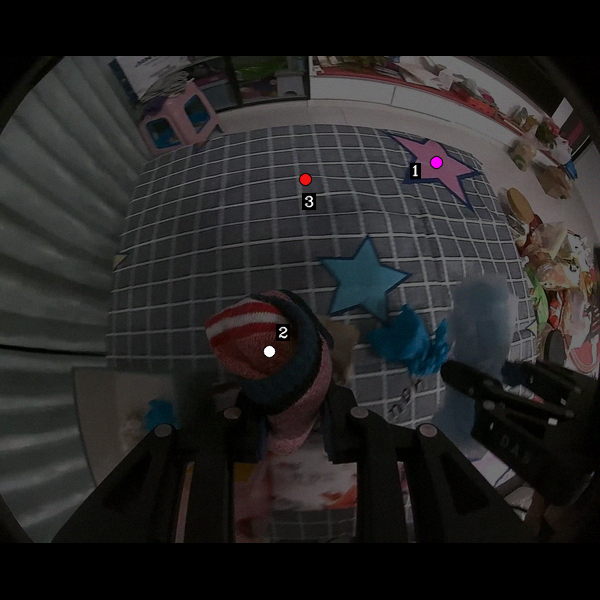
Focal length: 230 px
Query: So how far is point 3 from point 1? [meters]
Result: 0.289
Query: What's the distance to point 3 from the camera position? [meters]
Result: 0.339
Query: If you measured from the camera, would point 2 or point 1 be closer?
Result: point 2
